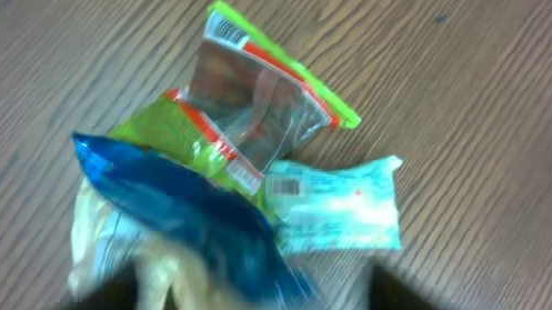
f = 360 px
(1) What's the range from the camera to the crinkled tan plastic bag @ column 98, row 239 (centimetres)? Number only.
Solution: 26
(2) Sideways adjustment for the crinkled tan plastic bag @ column 98, row 239 (centimetres)? Number only. Use signs: + is right.
Solution: -11
(3) Please find the distance between the shiny blue plastic packet @ column 202, row 217 and the gripper's fingertips. Answer in centimetres. Number only.
Solution: 17
(4) What is the lateral distance, with direction, from the gripper tips to the green packet @ column 224, row 123 (centimetres)? Number only. Positive means right.
Solution: -2
(5) How far does the hand need to go straight ahead to be even with the green packet @ column 224, row 123 (centimetres)? Number only.
Solution: 17
